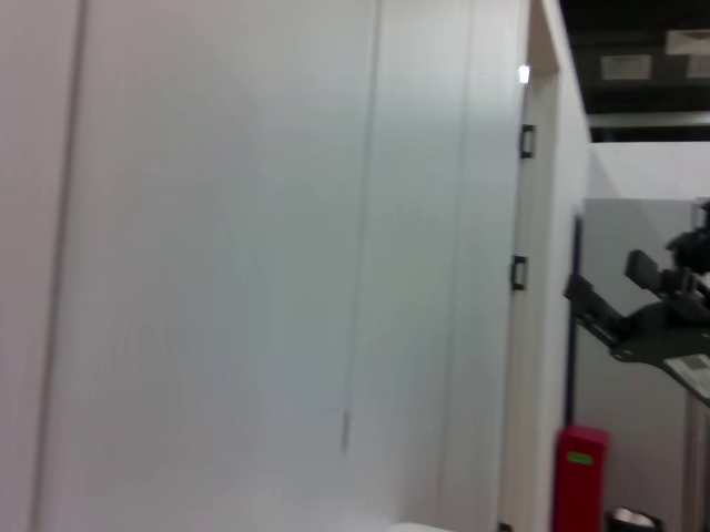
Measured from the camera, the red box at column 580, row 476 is 1654 mm away.
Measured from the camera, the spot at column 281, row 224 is 540 mm away.
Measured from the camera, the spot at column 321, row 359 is 624 mm away.
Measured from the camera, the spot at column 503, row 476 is 1425 mm away.
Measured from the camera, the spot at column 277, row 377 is 549 mm away.
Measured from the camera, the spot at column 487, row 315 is 1228 mm away.
